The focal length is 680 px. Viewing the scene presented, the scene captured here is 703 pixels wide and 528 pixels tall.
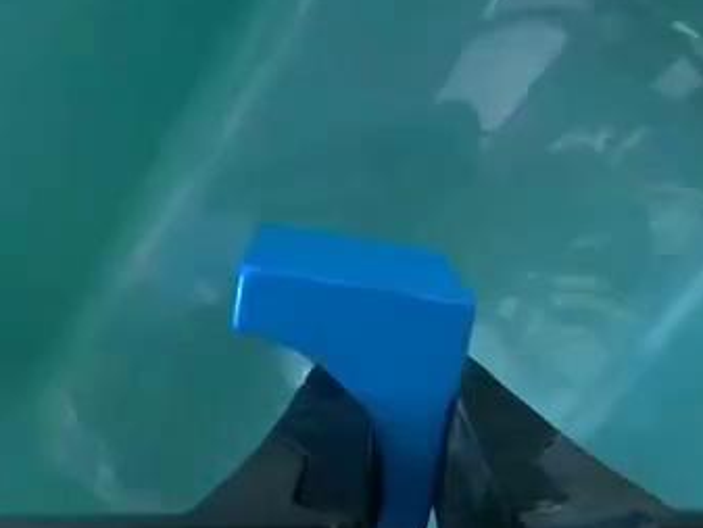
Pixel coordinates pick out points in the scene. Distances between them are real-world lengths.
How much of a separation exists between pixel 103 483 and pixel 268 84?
0.11 m

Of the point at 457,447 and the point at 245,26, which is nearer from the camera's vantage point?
the point at 457,447

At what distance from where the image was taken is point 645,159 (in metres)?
0.15

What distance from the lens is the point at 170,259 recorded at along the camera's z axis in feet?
0.53

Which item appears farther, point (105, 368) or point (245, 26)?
point (105, 368)

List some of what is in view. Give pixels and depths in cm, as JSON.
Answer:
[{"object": "blue block", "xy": [355, 295], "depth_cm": 7.9}]

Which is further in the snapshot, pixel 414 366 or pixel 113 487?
pixel 113 487

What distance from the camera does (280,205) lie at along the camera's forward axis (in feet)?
0.52

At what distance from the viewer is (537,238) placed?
0.504 feet

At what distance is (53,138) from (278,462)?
8.5cm

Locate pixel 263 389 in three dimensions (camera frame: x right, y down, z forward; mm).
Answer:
(-22, 31, 167)

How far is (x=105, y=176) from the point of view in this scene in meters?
0.14

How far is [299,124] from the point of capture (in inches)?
6.05

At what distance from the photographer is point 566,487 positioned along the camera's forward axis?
6.5 cm

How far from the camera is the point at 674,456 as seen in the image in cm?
16.4

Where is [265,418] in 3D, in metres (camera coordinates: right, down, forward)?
(-0.021, 0.039, 0.168)

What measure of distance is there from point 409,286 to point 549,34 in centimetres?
8.9

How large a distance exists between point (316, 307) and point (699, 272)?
11.0 cm
